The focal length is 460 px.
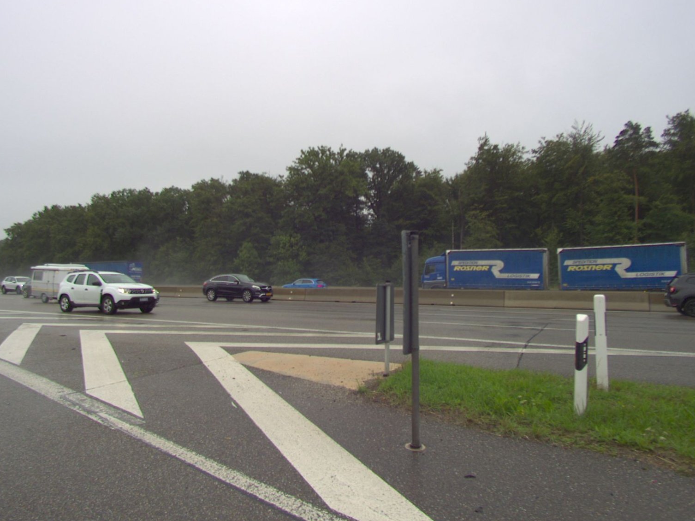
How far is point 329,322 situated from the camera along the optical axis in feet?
46.2

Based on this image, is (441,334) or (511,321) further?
(511,321)

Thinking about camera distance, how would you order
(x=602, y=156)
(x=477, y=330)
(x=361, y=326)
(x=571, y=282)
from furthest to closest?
(x=602, y=156)
(x=571, y=282)
(x=361, y=326)
(x=477, y=330)

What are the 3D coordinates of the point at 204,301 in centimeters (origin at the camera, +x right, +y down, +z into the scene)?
(-914, 255, 2877)

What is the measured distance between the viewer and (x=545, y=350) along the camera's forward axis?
7.99 metres

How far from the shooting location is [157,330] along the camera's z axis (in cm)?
1107

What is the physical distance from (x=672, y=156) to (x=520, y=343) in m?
91.6

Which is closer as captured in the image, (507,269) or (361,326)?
(361,326)

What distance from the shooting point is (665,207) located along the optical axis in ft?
212

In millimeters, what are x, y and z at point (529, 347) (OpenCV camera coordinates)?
(3140, 1484, 8286)

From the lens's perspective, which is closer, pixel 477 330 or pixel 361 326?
pixel 477 330

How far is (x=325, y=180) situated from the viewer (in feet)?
262

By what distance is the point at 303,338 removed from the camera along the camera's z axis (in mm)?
9549

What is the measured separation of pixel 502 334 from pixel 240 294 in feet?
63.6

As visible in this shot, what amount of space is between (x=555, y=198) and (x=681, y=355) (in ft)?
270

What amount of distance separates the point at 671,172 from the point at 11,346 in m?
85.9

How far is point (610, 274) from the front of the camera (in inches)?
1391

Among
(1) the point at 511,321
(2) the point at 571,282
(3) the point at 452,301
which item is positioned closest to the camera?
(1) the point at 511,321

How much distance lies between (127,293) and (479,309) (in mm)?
17090

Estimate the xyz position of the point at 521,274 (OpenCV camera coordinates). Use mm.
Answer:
(13787, 1051, 37895)

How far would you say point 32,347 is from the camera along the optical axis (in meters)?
8.27

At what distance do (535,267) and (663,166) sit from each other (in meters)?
60.7

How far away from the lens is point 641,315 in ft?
70.5
